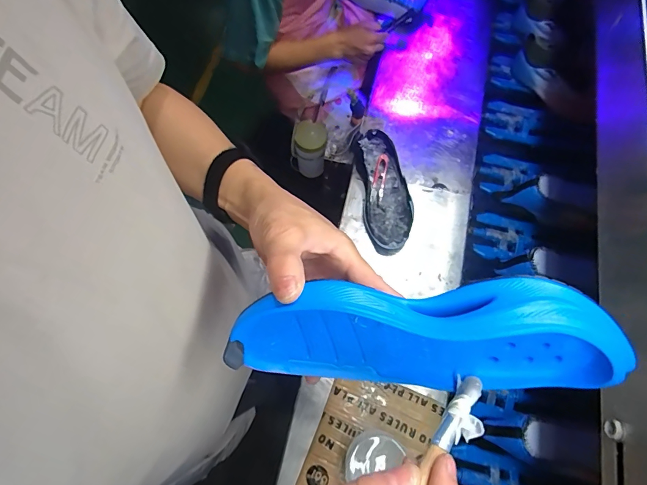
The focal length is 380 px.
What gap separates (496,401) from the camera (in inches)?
25.87

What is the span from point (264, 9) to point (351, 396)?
0.758 m

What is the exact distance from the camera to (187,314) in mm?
315

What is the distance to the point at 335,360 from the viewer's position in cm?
30.2

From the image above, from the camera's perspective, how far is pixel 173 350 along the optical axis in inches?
11.98

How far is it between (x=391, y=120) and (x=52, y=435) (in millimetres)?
800

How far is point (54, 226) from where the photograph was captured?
21.4cm

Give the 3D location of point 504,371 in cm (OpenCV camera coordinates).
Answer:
(12.6, 8.9, 26.6)

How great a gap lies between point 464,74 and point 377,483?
2.938 ft

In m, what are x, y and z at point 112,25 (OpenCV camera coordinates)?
(-0.155, -0.160, 0.281)

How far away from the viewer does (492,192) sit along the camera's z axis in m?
0.803

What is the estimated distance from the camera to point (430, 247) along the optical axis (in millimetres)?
714

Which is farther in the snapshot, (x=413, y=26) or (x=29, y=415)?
(x=413, y=26)

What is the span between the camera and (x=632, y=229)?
0.675 m

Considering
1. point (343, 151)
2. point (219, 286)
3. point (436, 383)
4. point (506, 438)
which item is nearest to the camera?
point (436, 383)

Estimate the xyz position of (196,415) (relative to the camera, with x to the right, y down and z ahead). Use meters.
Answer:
(-0.117, 0.160, 0.356)

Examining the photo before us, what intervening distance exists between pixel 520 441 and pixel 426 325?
1.484 feet

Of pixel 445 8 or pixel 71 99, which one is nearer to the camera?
pixel 71 99

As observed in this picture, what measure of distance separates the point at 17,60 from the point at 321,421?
0.588 m

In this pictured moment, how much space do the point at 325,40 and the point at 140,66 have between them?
608mm

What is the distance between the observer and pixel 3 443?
0.197m

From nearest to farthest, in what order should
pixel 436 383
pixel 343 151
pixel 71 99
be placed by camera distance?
pixel 71 99 → pixel 436 383 → pixel 343 151
